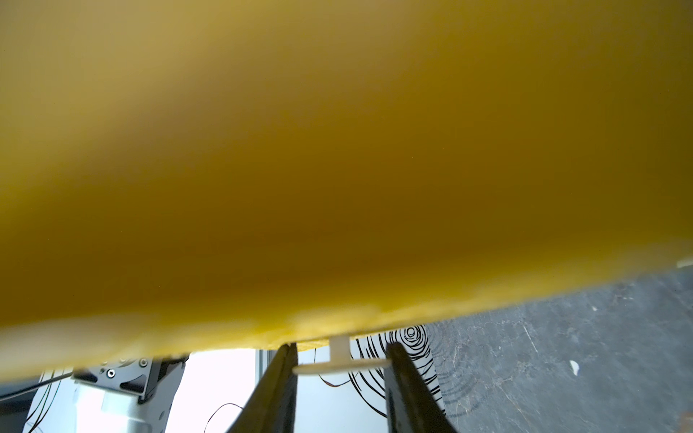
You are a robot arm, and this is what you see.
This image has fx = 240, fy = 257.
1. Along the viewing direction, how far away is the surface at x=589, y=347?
I'd estimate 18.2 cm.
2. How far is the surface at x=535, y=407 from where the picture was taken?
Estimated at 24.2 cm.
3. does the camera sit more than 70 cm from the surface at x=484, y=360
nope
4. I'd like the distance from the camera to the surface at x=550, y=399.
Somewhere near 22.2 cm.
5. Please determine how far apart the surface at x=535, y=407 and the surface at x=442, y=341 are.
Around 21.8 cm, point to point.
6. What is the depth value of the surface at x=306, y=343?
Approximately 9.2 cm.
